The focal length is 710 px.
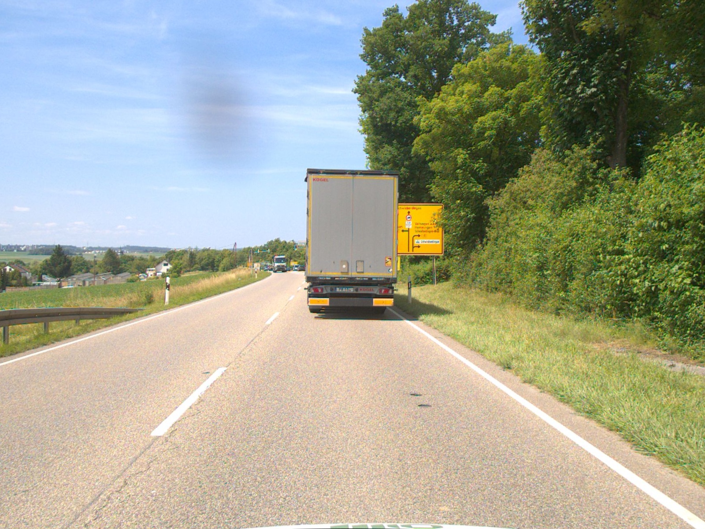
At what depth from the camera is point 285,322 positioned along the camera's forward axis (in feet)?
60.8

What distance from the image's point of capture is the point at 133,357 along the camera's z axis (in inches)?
481

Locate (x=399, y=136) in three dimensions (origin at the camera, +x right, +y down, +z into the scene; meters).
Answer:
(3.54, -9.13, 53.16)

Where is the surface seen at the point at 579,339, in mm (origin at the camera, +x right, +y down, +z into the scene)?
(4424, 1397, 13929)

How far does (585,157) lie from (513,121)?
13478 mm

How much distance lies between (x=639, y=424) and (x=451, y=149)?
1157 inches

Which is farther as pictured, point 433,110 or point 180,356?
point 433,110

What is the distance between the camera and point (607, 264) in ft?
52.1

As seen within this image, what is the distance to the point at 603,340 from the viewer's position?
14219mm

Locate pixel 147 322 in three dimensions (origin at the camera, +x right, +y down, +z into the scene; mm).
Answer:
(-5949, 1585, 20604)

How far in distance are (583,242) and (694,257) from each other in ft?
16.3

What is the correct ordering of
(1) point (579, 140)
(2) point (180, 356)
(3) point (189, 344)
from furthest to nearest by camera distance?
(1) point (579, 140)
(3) point (189, 344)
(2) point (180, 356)

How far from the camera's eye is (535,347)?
40.8ft

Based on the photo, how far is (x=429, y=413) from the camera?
7455 millimetres

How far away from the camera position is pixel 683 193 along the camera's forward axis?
12.2 metres

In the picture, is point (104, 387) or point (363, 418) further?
point (104, 387)

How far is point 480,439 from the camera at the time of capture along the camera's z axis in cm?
631

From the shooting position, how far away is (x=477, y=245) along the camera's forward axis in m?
34.8

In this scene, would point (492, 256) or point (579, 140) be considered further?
point (492, 256)

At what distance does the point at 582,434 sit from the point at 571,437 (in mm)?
207

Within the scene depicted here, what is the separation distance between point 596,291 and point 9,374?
12275 millimetres

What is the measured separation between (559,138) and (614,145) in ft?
6.06

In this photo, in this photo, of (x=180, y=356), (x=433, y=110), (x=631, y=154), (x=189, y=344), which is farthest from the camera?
(x=433, y=110)
